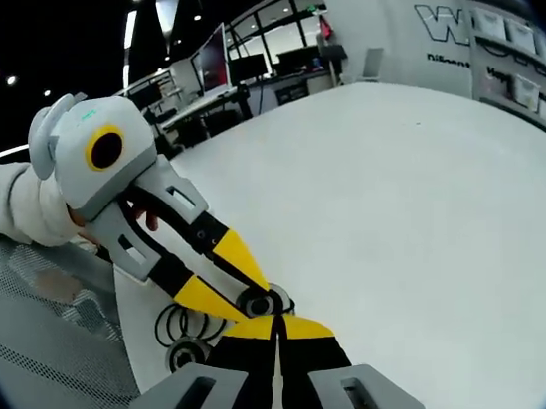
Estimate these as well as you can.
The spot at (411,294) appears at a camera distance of 12.1 cm.
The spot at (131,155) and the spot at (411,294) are 21.7 cm apart.
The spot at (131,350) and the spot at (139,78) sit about 516.3 cm from each other.
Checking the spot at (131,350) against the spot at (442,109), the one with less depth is the spot at (131,350).
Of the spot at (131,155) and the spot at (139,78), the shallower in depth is the spot at (131,155).
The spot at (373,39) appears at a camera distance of 132.5 cm.
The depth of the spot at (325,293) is 14.6 cm.
